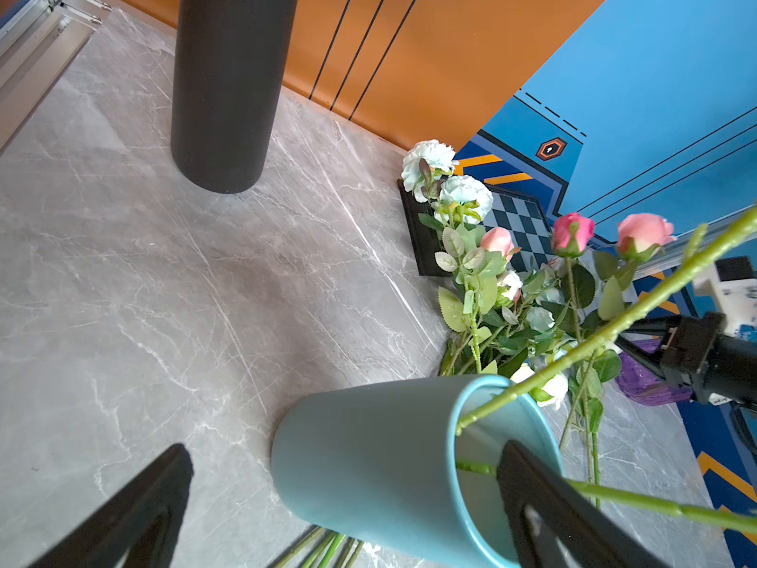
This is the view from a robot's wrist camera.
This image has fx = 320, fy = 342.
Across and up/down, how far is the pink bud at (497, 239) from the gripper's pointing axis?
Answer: 20.3 cm right; 6.2 cm down
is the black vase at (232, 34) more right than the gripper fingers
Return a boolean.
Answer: false
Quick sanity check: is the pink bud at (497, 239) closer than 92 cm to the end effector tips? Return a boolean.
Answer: true
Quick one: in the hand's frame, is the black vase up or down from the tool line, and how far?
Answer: 13.2 cm up
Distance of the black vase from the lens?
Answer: ~22.9 cm
